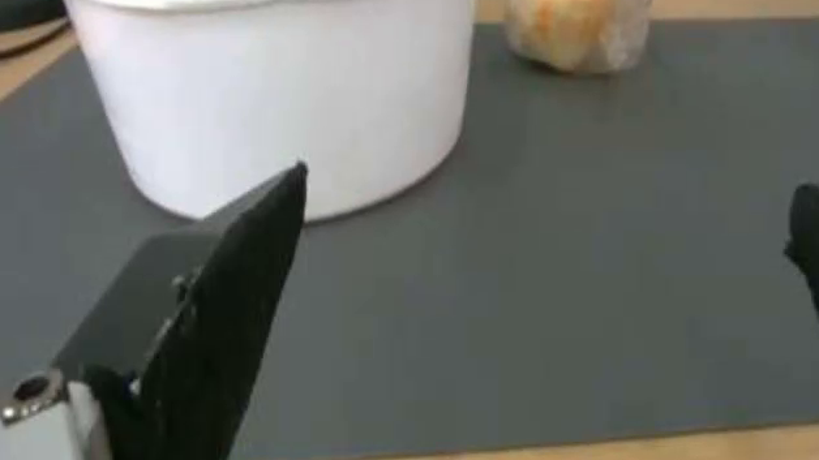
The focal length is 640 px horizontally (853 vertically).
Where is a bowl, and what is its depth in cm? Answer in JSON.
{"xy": [275, 46], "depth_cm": 26.4}
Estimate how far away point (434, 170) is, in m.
0.351
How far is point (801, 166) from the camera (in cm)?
35.7
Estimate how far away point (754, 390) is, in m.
0.230
